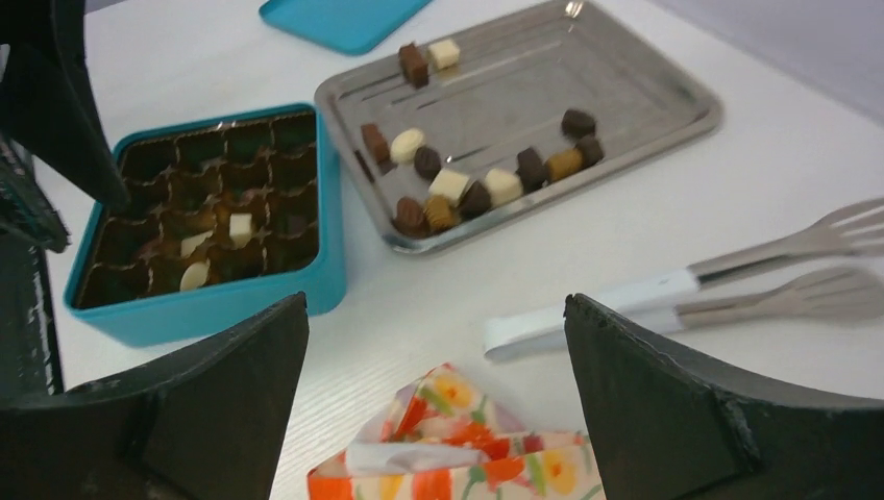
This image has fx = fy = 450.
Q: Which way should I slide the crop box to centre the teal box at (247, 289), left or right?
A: left
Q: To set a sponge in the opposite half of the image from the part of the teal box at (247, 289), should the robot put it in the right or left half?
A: right
